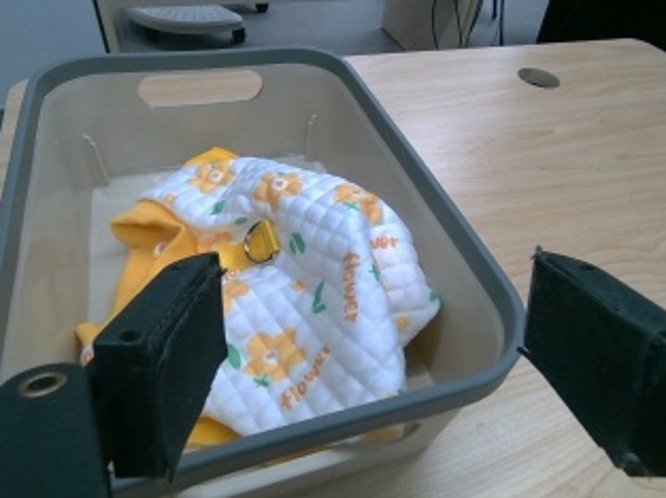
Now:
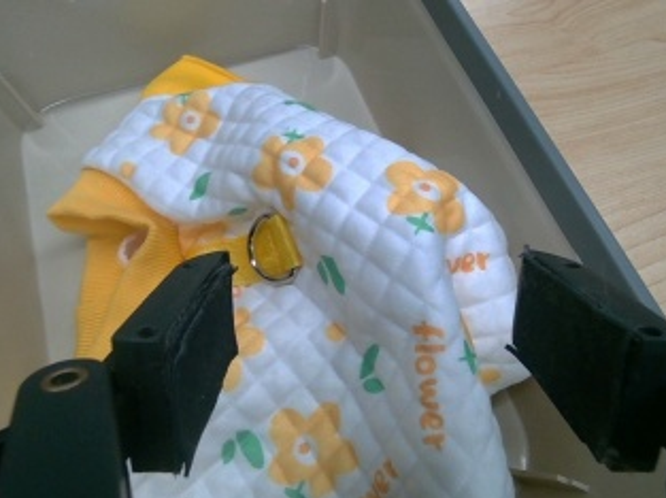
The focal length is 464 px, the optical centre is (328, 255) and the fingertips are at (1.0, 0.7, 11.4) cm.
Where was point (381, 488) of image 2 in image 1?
[319, 362]
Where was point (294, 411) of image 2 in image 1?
[265, 334]
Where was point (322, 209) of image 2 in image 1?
[295, 205]
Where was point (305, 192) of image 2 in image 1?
[286, 197]
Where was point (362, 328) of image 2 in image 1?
[315, 272]
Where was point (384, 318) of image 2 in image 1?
[327, 258]
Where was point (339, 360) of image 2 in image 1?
[298, 302]
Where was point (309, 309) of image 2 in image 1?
[282, 276]
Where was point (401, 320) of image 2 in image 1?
[336, 256]
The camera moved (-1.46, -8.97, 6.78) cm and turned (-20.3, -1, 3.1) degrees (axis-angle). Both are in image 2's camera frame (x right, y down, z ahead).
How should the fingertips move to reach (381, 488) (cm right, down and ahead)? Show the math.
In image 1: (319, 362)
Lens distortion: small
With the camera's turn undone = (319, 362) rotated by (20.3, 1, -3.1) degrees = (329, 196)
Shift in y = 196 - 488 = -292 px
Pixels from centre = 196 - 255 = -59 px
Depth = (focal length * move down - pixels from centre * move ahead) / shift = (464 * (-8.97) - (-59) * 6.78) / (-292) = (-4162.08 - (-400.02)) / (-292) = -3762.06 / (-292) = 12.9 cm
Right of the camera = (x - centre x) * depth / focal length = (381 - 328) * 12.9 / 464 = 1.5 cm
Down from the camera = (y - centre y) * depth / focal length = (488 - 255) * 12.9 / 464 = 6.5 cm
From the fingertips = (right, down, depth) - fingertips = (1.5, 6.5, 12.9) - (1.0, 0.7, 11.4) = (0.5, 5.8, 1.5) cm
Between the fingers? no
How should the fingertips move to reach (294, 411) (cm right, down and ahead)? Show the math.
In image 1: (265, 334)
Lens distortion: small
With the camera's turn undone = (265, 334) rotated by (20.3, 1, -3.1) degrees = (273, 171)
Shift in y = 171 - 411 = -240 px
Pixels from centre = 171 - 255 = -84 px
Depth = (focal length * move down - pixels from centre * move ahead) / shift = (464 * (-8.97) - (-84) * 6.78) / (-240) = (-4162.08 - (-569.52)) / (-240) = -3592.56 / (-240) = 15.0 cm
Right of the camera = (x - centre x) * depth / focal length = (294 - 328) * 15.0 / 464 = -1.1 cm
Down from the camera = (y - centre y) * depth / focal length = (411 - 255) * 15.0 / 464 = 5.0 cm
From the fingertips = (right, down, depth) - fingertips = (-1.1, 5.0, 15.0) - (1.0, 0.7, 11.4) = (-2.1, 4.3, 3.6) cm
Between the fingers? no
